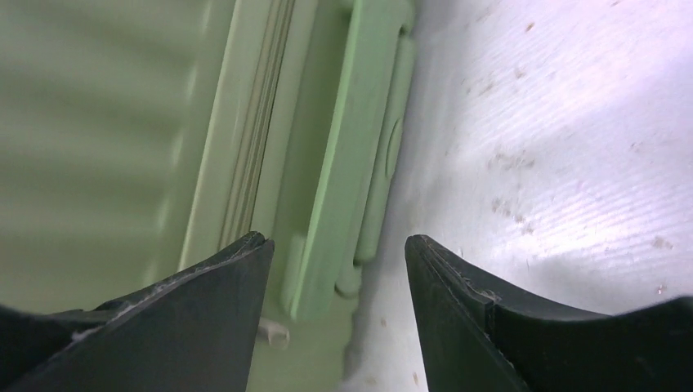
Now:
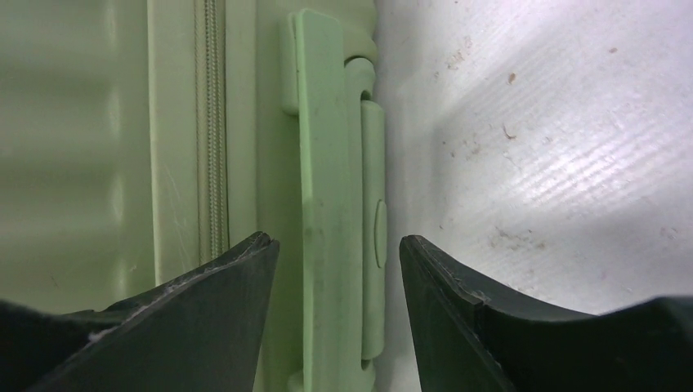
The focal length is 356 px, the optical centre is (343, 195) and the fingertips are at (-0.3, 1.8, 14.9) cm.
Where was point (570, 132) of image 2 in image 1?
[572, 68]
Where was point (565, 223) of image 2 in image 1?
[554, 142]
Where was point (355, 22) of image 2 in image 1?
out of view
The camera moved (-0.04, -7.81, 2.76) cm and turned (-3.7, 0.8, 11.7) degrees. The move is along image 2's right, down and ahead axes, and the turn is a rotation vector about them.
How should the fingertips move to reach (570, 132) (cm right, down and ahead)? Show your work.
Same point in image 1: (572, 68)
Lens distortion: small
Without the rotation = (572, 68) rotated by (3.7, -0.8, -11.7) degrees = (538, -2)
Disparity in y = -2 - 132 = -134 px
Pixels from centre = -2 - 195 = -197 px
Depth = (focal length × move down - pixels from centre × move ahead) / disparity = (356 × (-7.81) - (-197) × 2.76) / (-134) = (-2780.36 - (-543.72)) / (-134) = -2236.64 / (-134) = 16.7 cm
Right of the camera ≈ 10.8 cm
Down from the camera ≈ -3.0 cm
From the fingertips = (right, down, depth) - fingertips = (10.8, -3.0, 16.7) - (-0.3, 1.8, 14.9) = (11.1, -4.8, 1.8) cm
Would closing now pinch that exact spot? no
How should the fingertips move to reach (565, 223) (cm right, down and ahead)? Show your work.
Same point in image 1: (554, 142)
Lens distortion: small
Without the rotation = (554, 142) rotated by (3.7, -0.8, -11.7) degrees = (533, 77)
Disparity in y = 77 - 223 = -146 px
Pixels from centre = 77 - 195 = -118 px
Depth = (focal length × move down - pixels from centre × move ahead) / disparity = (356 × (-7.81) - (-118) × 2.76) / (-146) = (-2780.36 - (-325.68)) / (-146) = -2454.68 / (-146) = 16.8 cm
Right of the camera = (x - centre x) × depth / focal length = (565 - 343) × 16.8 / 356 = 10.5 cm
Down from the camera = (y - centre y) × depth / focal length = (223 - 195) × 16.8 / 356 = 1.3 cm
From the fingertips = (right, down, depth) - fingertips = (10.5, 1.3, 16.8) - (-0.3, 1.8, 14.9) = (10.8, -0.5, 1.9) cm
Would closing now pinch that exact spot? no
